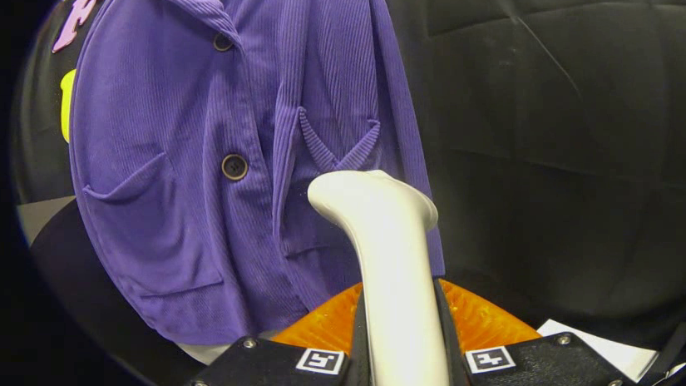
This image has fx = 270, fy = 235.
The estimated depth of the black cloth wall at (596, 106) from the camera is 29 cm.
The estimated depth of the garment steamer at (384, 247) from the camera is 13 cm.
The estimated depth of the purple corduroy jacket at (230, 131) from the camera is 21 cm.
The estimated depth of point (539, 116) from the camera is 41 cm.
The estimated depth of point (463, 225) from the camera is 71 cm.
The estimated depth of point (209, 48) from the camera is 19 cm.
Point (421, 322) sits 10 cm from the camera.
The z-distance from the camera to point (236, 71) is 20 cm.
